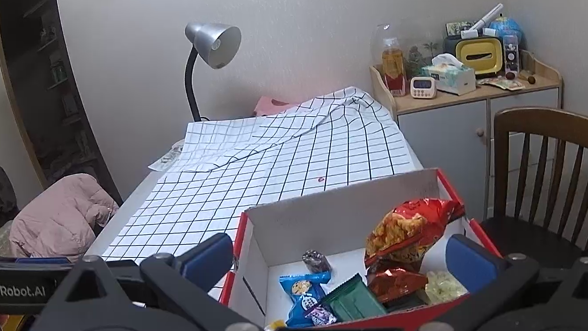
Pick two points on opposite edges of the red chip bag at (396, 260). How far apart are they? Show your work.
Actual size ≈ 12.8 cm
Endpoints: (377, 297), (431, 198)
Size in the image = √((431 − 377)² + (297 − 198)²) = 113 px
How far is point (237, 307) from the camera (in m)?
0.32
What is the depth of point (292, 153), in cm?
86.3
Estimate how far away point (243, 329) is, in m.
0.06
